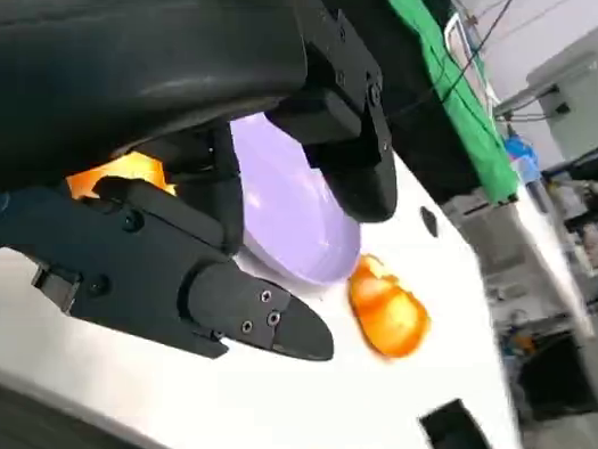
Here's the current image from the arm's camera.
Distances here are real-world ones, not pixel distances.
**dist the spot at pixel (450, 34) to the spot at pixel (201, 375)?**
104.4 centimeters.

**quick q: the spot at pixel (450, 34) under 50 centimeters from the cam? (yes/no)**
No.

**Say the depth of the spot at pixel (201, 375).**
26.8 centimeters.

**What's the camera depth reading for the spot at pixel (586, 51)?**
126.9 centimeters.

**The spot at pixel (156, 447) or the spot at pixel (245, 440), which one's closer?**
The spot at pixel (156, 447).

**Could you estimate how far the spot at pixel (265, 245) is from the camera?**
32.7 centimeters.

